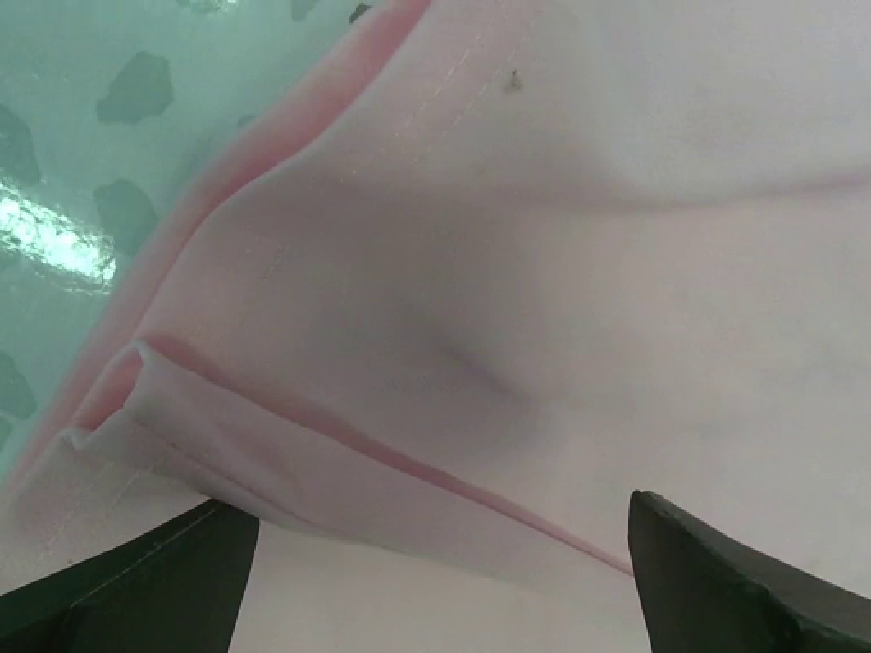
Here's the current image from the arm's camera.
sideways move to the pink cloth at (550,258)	Right by 3 cm
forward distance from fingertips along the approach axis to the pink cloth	5 cm
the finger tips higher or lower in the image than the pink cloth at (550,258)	Lower
